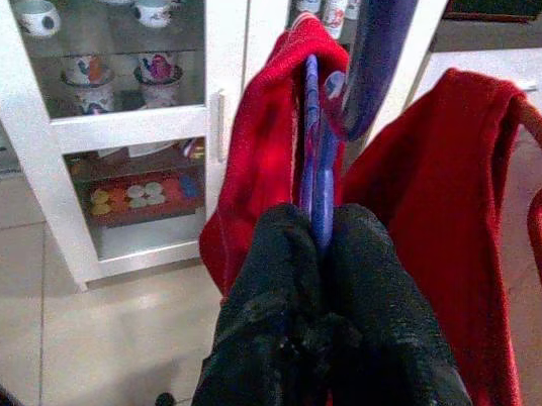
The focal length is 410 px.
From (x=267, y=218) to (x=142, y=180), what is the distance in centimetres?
87.3

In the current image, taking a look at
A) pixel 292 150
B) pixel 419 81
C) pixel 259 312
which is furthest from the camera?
pixel 419 81

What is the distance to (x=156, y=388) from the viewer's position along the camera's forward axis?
0.81 m

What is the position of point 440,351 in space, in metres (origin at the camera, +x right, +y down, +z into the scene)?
(0.024, 0.021, 0.058)

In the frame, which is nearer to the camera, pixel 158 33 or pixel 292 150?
pixel 292 150

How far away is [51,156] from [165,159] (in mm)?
203

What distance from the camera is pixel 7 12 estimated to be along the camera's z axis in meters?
0.47

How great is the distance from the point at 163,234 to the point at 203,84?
0.41 meters

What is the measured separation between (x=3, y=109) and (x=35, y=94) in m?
0.04

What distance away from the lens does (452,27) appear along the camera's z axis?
30.27 inches

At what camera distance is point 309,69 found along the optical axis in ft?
0.44

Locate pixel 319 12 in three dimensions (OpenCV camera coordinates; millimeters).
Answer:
(80, -322, 670)

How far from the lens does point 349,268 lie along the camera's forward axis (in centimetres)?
7.1

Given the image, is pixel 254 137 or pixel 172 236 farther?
pixel 172 236

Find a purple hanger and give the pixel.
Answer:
(310, 137)

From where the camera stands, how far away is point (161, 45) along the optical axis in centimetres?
60.9

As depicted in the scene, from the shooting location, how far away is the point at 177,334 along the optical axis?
0.88 meters

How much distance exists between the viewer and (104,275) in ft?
2.89
